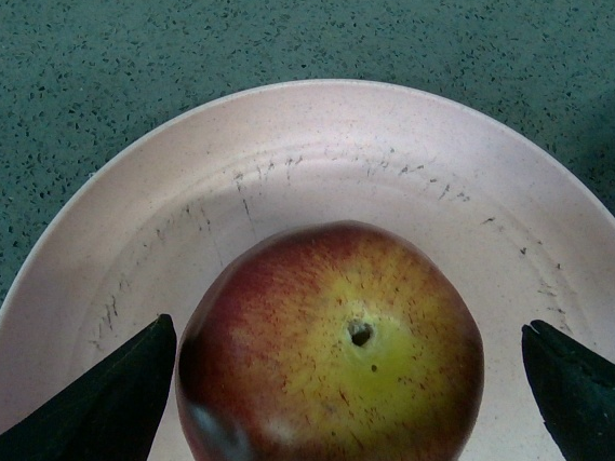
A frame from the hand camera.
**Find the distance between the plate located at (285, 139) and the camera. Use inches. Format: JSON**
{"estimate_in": 6.8}

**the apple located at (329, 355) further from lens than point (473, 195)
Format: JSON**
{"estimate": false}

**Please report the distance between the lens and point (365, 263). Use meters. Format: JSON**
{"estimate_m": 0.094}

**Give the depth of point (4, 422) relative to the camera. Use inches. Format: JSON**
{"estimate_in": 4.8}

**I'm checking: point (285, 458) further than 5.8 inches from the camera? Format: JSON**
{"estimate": false}

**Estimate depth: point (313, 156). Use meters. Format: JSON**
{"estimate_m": 0.177}

